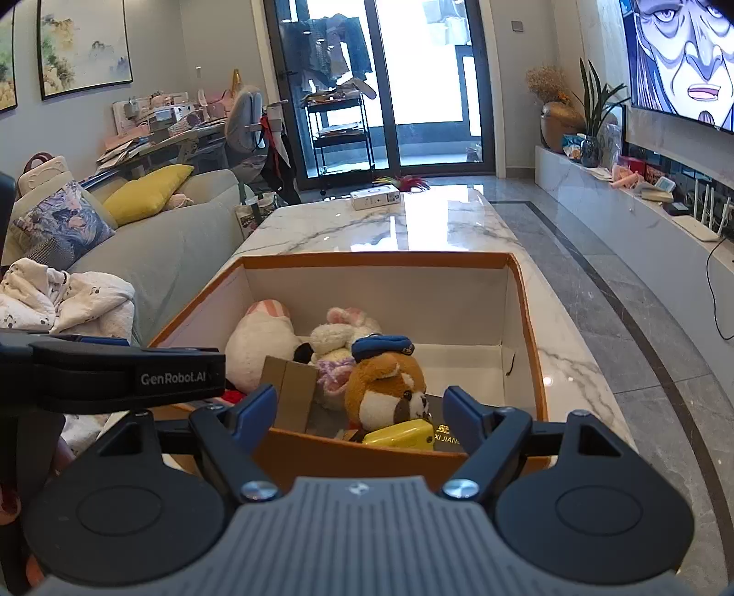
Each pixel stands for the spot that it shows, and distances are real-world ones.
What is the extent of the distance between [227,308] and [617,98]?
6.931 ft

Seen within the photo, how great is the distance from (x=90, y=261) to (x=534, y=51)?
3.023 metres

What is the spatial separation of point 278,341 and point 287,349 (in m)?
0.012

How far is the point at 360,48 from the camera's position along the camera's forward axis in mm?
2225

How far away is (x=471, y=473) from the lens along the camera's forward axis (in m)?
0.061

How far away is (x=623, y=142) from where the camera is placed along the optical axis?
4.325 feet

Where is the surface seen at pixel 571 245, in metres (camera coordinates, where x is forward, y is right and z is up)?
(1.426, 1.027, 0.306)

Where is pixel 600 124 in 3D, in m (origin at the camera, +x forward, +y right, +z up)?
(1.404, 1.384, 1.061)

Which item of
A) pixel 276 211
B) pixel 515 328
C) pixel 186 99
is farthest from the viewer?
pixel 186 99

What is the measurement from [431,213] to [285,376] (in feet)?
2.002

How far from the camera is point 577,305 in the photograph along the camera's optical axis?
106.1 cm

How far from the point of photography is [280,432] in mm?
171

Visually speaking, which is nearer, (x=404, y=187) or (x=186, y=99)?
(x=404, y=187)

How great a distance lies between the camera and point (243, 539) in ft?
0.139

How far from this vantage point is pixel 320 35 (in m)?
2.160

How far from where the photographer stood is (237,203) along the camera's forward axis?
1492 mm

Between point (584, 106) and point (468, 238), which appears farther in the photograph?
point (584, 106)

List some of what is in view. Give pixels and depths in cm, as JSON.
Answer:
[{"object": "orange-rimmed cardboard box", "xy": [376, 260], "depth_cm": 34.6}, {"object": "yellow tape measure", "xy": [402, 433], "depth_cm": 20.4}, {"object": "blue cap", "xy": [384, 346], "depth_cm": 25.0}]
